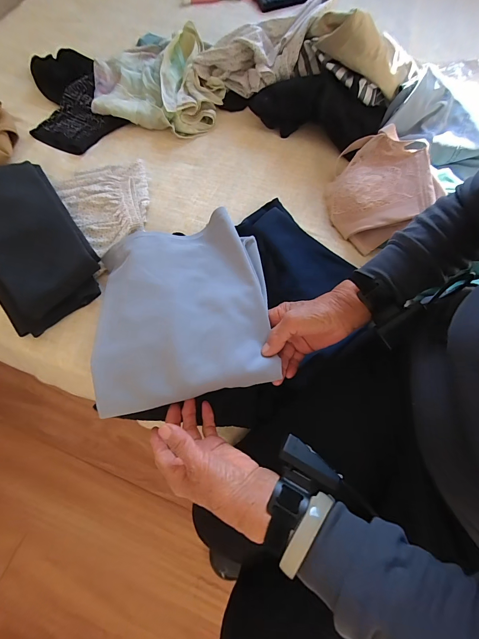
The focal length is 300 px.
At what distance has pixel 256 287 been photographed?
1.459ft

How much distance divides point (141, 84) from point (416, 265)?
0.72 meters

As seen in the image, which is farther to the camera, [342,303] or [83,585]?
[83,585]

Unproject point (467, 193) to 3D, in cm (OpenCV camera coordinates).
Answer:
(26.3, -14.7, 32.9)

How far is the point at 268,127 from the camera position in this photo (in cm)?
65.7

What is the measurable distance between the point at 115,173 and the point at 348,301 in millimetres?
508

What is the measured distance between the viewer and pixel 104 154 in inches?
24.79

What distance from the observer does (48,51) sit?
65.8 cm

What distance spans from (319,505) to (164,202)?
1.819 feet

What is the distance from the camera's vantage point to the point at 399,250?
36.8 cm

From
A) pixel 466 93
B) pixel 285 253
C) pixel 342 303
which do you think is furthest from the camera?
pixel 466 93

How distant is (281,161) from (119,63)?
43.7 centimetres

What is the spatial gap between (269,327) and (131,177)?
1.372 ft

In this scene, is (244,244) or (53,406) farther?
(53,406)

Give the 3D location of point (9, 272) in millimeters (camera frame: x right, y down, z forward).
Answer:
(-345, -74, 446)

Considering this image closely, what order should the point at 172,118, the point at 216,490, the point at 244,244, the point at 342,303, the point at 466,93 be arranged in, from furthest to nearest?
1. the point at 466,93
2. the point at 172,118
3. the point at 244,244
4. the point at 342,303
5. the point at 216,490

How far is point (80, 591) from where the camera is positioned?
2.613 ft

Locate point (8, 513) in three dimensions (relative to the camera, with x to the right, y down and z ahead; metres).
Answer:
(-0.587, 0.484, 0.813)

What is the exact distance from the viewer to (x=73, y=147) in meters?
0.60

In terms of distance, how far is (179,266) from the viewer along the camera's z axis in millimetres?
476

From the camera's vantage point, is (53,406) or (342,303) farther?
(53,406)

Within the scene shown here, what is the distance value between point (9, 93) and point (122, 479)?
100.2 centimetres

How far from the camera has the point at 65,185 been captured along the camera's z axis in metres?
0.56
